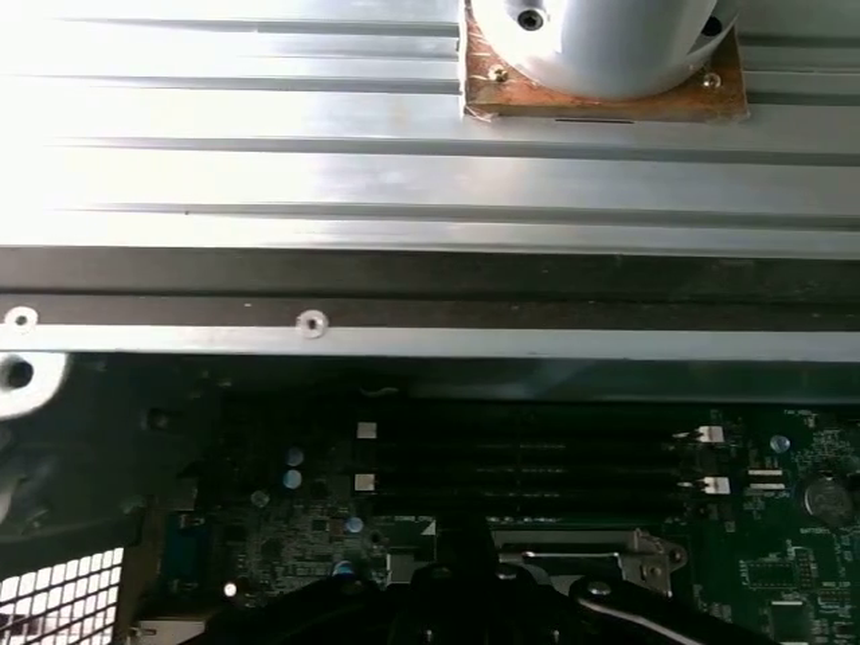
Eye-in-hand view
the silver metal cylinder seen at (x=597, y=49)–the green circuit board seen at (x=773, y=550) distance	0.248 m.
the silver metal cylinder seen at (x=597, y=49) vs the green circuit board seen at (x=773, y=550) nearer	The green circuit board.
